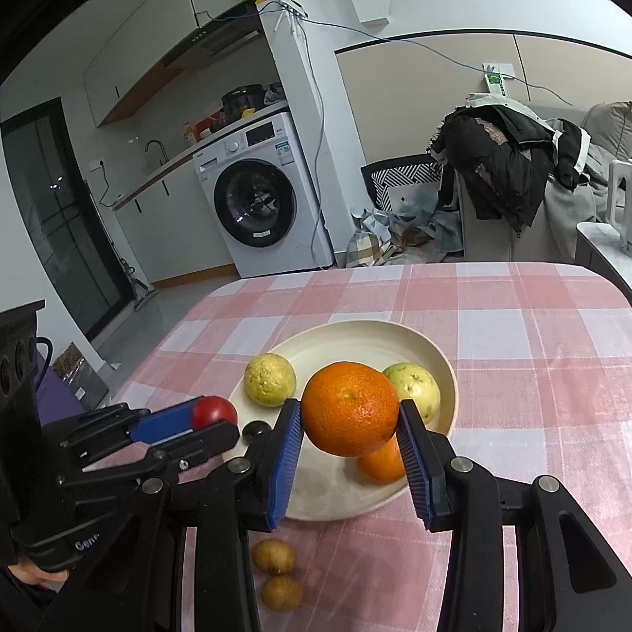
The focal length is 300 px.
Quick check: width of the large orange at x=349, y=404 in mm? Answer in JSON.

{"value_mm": 38}

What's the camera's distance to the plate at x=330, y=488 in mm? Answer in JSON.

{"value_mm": 195}

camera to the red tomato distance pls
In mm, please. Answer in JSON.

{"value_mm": 148}

